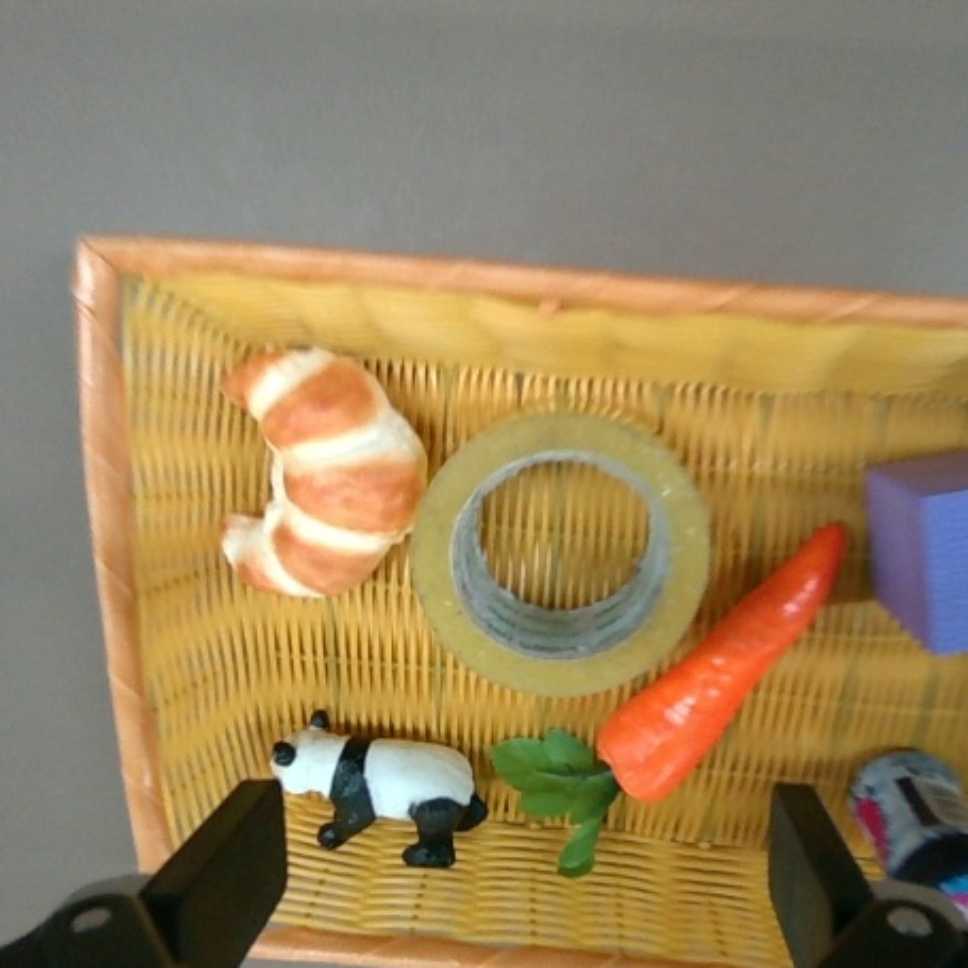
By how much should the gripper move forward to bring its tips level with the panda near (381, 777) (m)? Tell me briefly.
About 0.183 metres, forward only.
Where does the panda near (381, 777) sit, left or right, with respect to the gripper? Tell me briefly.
Going by the photo, left.
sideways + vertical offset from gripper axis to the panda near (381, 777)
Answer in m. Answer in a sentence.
Shift 0.075 metres left and 0.065 metres down.
